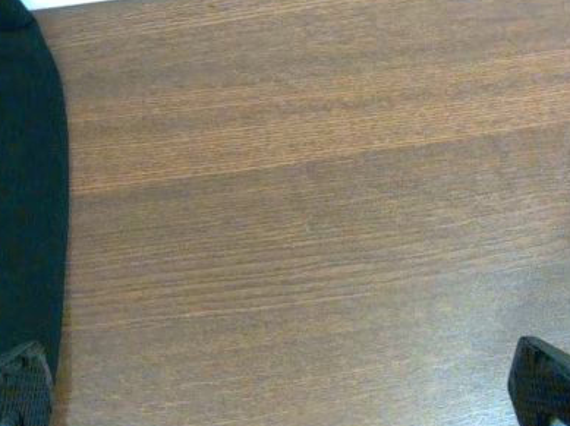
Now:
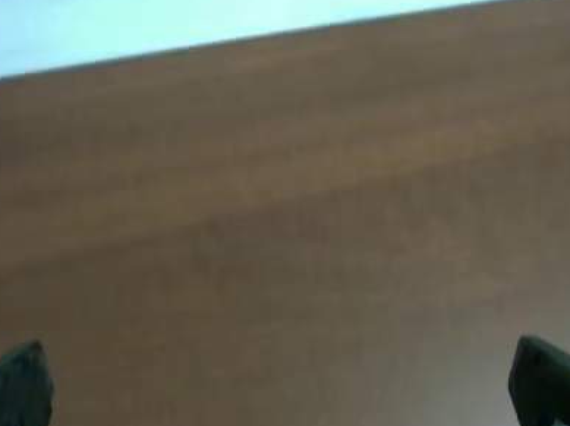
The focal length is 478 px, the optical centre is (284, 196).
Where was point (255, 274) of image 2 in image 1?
[347, 218]
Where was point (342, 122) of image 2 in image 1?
[448, 74]
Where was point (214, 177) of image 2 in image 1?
[317, 121]
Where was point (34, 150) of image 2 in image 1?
[151, 77]
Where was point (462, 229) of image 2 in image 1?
[549, 197]
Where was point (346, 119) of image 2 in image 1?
[453, 71]
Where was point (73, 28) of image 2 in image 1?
out of view
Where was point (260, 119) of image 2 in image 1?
[366, 63]
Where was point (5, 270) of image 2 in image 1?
[128, 190]
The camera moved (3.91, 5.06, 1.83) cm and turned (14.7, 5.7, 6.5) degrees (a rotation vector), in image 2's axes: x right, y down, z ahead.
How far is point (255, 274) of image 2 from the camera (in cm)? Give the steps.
Match in image 1: (347, 218)
Lens distortion: small
Without the rotation = (347, 218) rotated by (-14.7, -5.7, -6.5) degrees = (310, 339)
Parallax in y = 339 − 274 = 65 px
Pixels from centre = 339 − 196 = 143 px
Depth = (focal length × move down − pixels from centre × move ahead) / parallax = (478 × 5.06 − 143 × 1.83) / 65 = (2418.68 − 261.69) / 65 = 2156.99 / 65 = 33.2 cm
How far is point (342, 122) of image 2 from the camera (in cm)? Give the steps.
Match in image 1: (448, 74)
Lens distortion: small
Without the rotation = (448, 74) rotated by (-14.7, -5.7, -6.5) degrees = (385, 187)
Parallax in y = 187 − 122 = 65 px
Pixels from centre = 187 − 196 = -9 px
Depth = (focal length × move down − pixels from centre × move ahead) / parallax = (478 × 5.06 − (-9) × 1.83) / 65 = (2418.68 − (-16.47)) / 65 = 2435.15 / 65 = 37.5 cm
